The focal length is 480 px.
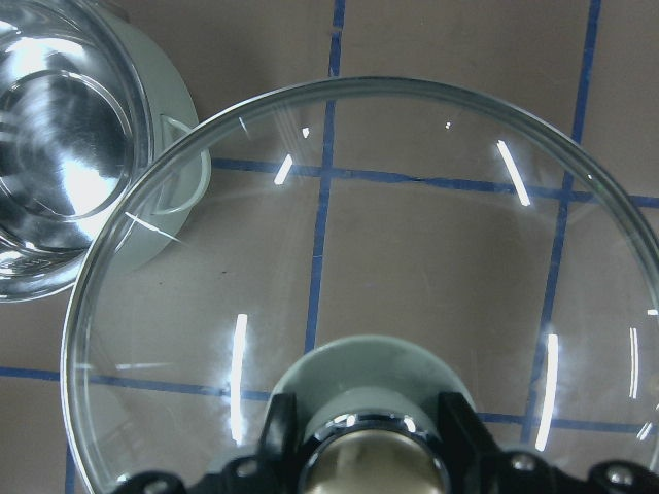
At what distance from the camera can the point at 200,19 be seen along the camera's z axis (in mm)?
448

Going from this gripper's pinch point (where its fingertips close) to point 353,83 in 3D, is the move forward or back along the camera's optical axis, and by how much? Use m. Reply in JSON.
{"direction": "forward", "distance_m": 0.035}

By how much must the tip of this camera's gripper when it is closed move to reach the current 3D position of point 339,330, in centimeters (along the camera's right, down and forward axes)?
(-0.7, 3.0, 33.0)

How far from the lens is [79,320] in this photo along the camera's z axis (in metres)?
0.197

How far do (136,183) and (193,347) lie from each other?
0.330 metres

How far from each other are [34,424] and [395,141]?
0.486m

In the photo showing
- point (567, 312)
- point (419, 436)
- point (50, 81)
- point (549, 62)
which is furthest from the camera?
point (567, 312)

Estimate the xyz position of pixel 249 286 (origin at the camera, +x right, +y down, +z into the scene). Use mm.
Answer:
(-87, 44, 484)

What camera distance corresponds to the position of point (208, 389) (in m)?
0.494

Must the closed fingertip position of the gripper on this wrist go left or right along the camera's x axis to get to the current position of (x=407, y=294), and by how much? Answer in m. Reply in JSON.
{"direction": "right", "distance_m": 0.062}

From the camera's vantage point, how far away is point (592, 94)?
45.2cm

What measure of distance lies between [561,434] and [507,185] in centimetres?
26.9

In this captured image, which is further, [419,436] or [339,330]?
[339,330]

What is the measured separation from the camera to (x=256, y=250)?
479 mm

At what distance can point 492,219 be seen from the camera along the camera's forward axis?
47.1cm

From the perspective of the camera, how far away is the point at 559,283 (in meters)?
0.479

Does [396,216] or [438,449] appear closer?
[438,449]

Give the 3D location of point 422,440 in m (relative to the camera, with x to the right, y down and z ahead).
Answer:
(0.023, 0.052, 0.126)

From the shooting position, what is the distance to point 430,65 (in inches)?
17.76

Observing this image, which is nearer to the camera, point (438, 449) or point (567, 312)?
point (438, 449)

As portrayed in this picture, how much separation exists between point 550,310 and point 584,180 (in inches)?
12.91

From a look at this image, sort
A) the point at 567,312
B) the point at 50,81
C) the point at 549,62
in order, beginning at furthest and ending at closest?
the point at 567,312, the point at 549,62, the point at 50,81

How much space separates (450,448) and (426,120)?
367 millimetres

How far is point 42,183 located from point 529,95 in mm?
461

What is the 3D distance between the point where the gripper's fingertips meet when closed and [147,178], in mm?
129

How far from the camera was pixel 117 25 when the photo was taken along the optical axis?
0.350 metres

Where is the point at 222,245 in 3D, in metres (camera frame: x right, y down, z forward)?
(-0.113, 0.002, 0.479)
